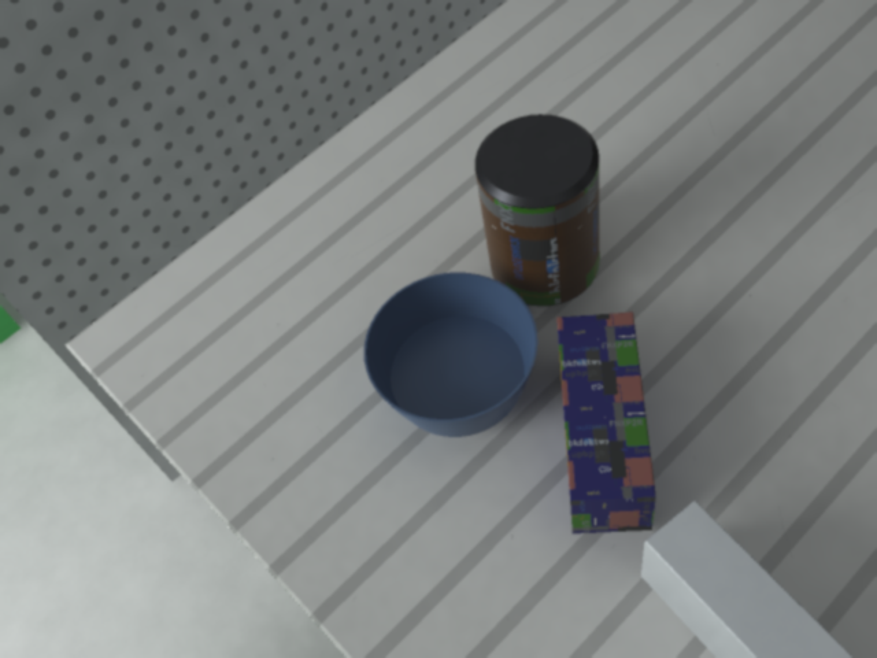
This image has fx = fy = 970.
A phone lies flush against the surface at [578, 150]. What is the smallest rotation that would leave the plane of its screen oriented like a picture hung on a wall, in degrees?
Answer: 90
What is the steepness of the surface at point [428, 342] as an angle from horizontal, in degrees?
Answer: 0
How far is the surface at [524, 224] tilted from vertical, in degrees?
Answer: 0
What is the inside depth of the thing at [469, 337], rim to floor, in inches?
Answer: 1.4
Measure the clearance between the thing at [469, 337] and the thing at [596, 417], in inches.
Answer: 0.5
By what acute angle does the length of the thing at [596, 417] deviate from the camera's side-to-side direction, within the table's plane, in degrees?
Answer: 90
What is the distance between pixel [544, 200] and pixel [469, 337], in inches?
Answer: 4.6
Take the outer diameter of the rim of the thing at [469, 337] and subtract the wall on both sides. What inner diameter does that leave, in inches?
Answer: 4.1
